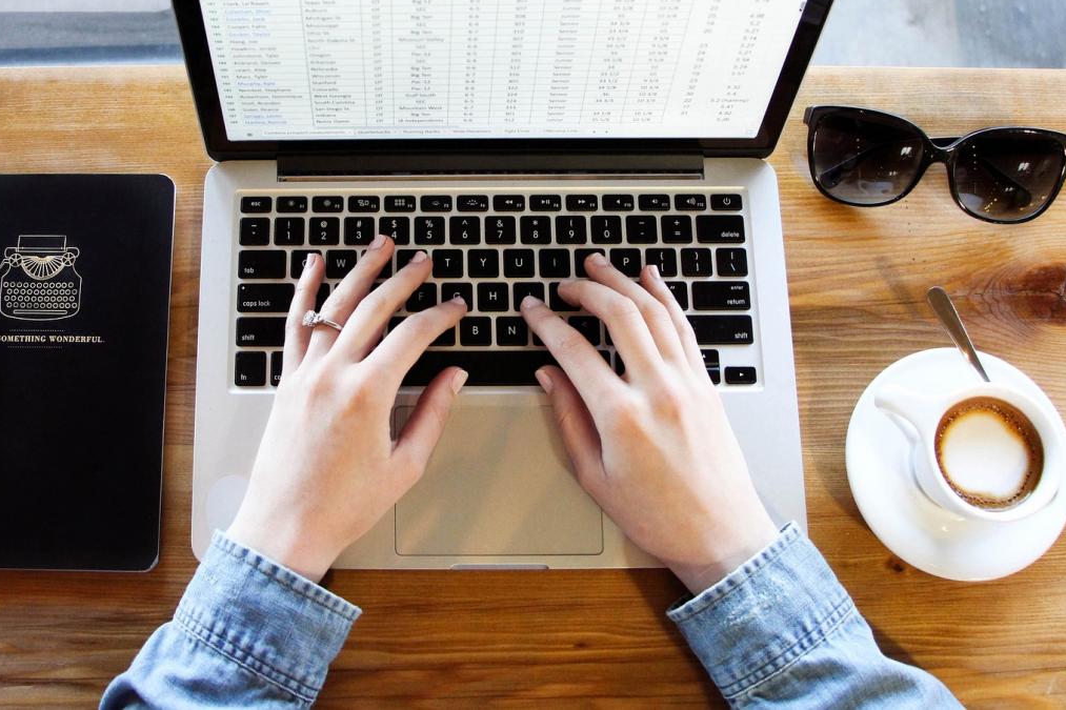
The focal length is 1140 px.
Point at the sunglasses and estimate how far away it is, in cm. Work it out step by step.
Pixel: (907, 156)
Edges: (809, 148), (1064, 178)
Apparent size = √((1064 - 809)² + (178 - 148)²) = 257 px
Physical size ≈ 14.5 cm
Distance = focal length × physical size / apparent size = 1140 × 14.5 / 257 = 64.3 cm
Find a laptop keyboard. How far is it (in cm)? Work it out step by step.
Pixel: (499, 270)
Edges: (237, 267), (749, 270)
Apparent size = √((749 - 237)² + (270 - 267)²) = 512 px
Physical size ≈ 27.4 cm
Distance = focal length × physical size / apparent size = 1140 × 27.4 / 512 = 61.0 cm
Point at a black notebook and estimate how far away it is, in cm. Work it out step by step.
Pixel: (37, 372)
Edges: (12, 564), (66, 174)
Apparent size = √((66 - 12)² + (564 - 174)²) = 394 px
Physical size ≈ 20.9 cm
Distance = focal length × physical size / apparent size = 1140 × 20.9 / 394 = 60.5 cm
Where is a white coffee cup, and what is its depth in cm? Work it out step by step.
Pixel: (982, 449)
Edges: (875, 400), (1058, 483)
Apparent size = √((1058 - 875)² + (483 - 400)²) = 201 px
Physical size ≈ 9.8 cm
Distance = focal length × physical size / apparent size = 1140 × 9.8 / 201 = 55.6 cm
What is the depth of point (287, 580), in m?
0.533
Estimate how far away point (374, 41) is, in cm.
55.0
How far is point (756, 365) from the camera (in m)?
0.601
